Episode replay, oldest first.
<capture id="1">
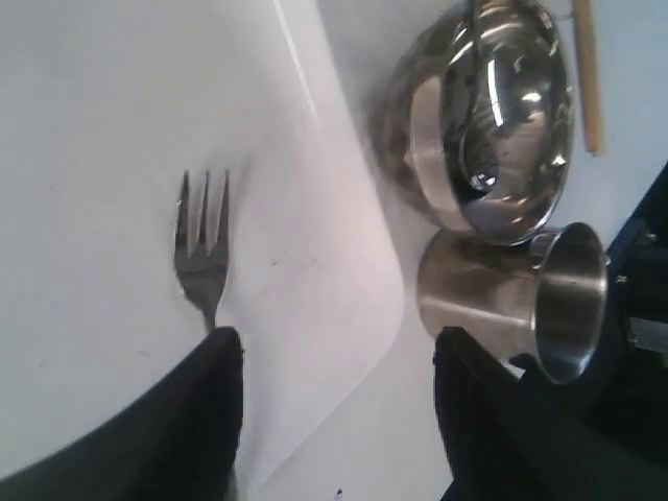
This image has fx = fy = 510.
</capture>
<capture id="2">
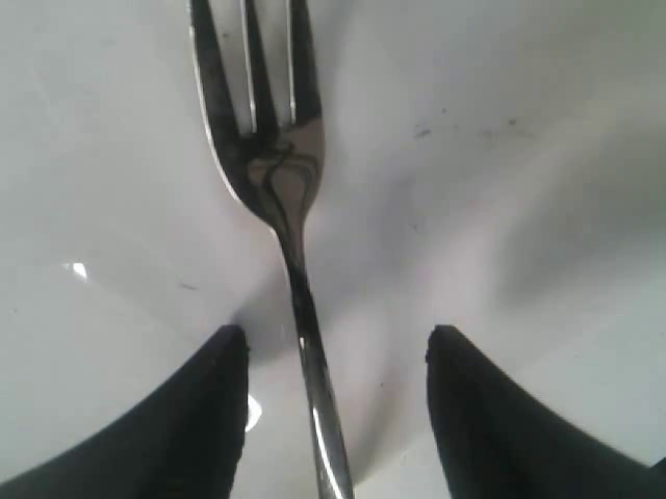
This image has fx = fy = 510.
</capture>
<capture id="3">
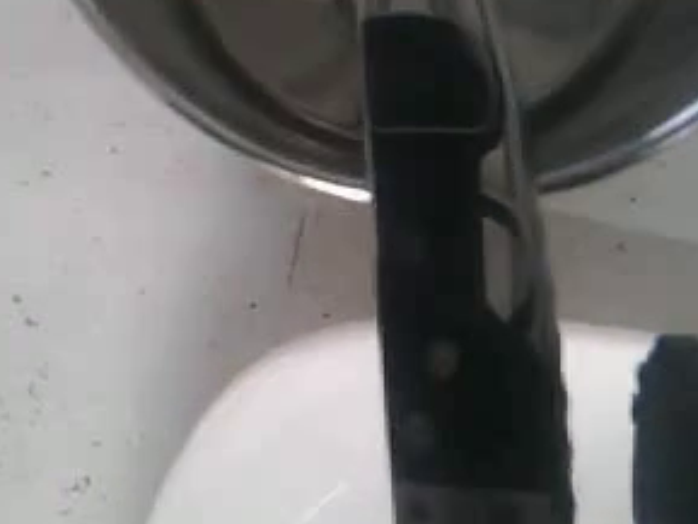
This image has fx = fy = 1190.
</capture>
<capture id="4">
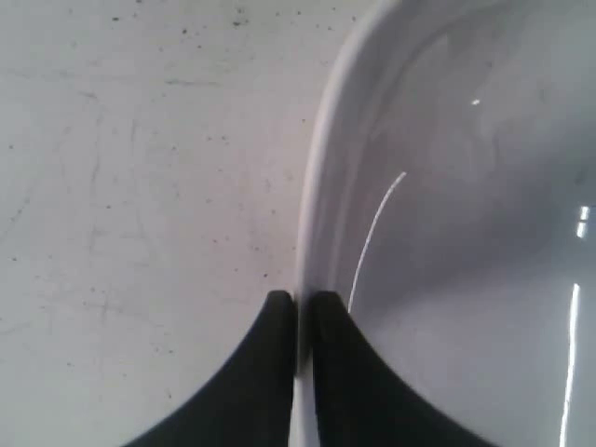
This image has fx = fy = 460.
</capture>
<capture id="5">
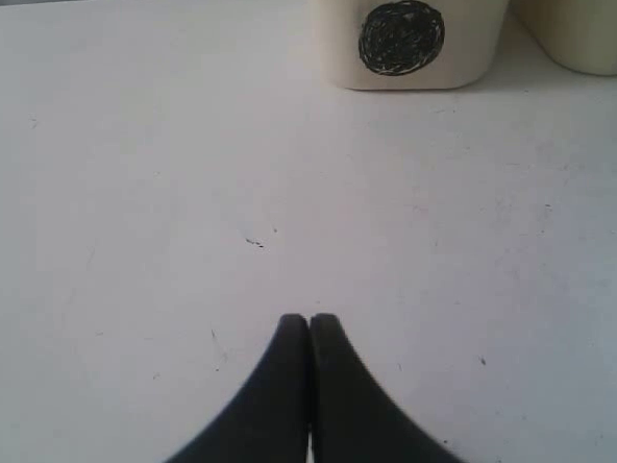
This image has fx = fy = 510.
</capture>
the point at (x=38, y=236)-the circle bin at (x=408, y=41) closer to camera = the point at (x=38, y=236)
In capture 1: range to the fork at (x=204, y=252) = 20.0cm
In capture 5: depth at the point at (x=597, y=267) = 30.1cm
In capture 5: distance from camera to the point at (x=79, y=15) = 63.4cm
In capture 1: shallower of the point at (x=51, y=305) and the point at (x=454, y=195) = the point at (x=51, y=305)
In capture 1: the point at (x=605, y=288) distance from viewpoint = 29.4cm
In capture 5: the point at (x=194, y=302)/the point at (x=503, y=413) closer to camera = the point at (x=503, y=413)
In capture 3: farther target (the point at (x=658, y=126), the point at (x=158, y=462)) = the point at (x=158, y=462)
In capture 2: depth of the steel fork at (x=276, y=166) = 10.5cm
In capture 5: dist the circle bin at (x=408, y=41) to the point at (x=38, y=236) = 31.1cm
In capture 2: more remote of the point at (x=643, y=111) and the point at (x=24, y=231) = the point at (x=643, y=111)
